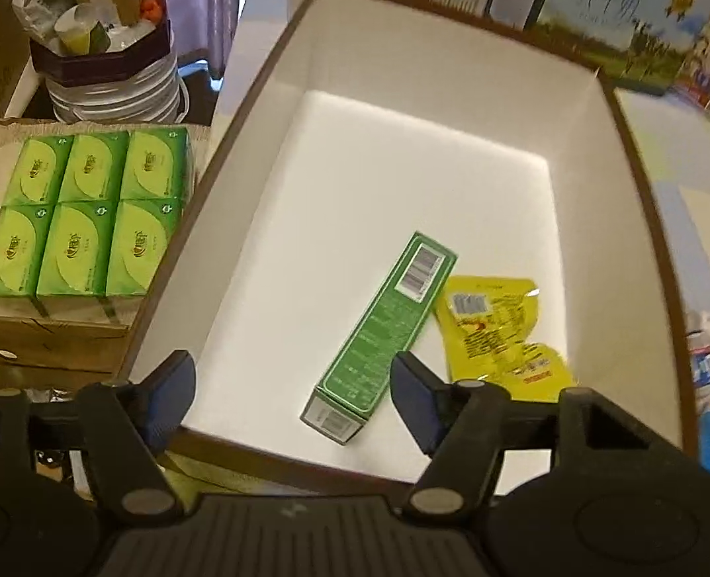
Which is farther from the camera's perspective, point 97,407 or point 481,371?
point 481,371

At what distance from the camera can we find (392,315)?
25.7 cm

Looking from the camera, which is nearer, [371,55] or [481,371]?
[481,371]

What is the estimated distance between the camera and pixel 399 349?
0.249 m

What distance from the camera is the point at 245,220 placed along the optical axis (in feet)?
1.030

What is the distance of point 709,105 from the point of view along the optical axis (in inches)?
23.40

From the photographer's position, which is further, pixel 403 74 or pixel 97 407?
pixel 403 74

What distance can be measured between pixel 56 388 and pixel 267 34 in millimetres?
466

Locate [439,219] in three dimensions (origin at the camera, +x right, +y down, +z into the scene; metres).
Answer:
(0.065, -0.052, 0.374)

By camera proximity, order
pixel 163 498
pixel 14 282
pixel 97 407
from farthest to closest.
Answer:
pixel 14 282, pixel 97 407, pixel 163 498

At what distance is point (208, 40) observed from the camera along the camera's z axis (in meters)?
1.404

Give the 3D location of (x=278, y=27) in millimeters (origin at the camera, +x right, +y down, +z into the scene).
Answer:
(-77, -281, 477)

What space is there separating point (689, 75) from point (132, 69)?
3.235 feet

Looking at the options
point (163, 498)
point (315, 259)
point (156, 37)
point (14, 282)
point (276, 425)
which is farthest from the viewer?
point (156, 37)

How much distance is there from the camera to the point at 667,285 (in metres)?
0.234

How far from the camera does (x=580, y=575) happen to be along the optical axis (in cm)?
4.8

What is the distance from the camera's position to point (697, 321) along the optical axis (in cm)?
36.2

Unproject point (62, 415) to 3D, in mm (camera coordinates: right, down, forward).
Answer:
(-55, 26, 81)

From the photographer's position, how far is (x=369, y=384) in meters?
0.236

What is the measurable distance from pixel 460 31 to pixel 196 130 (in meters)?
0.515

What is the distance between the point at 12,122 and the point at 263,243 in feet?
2.281

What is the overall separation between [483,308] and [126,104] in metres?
0.849

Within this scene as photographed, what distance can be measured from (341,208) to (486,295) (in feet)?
0.399
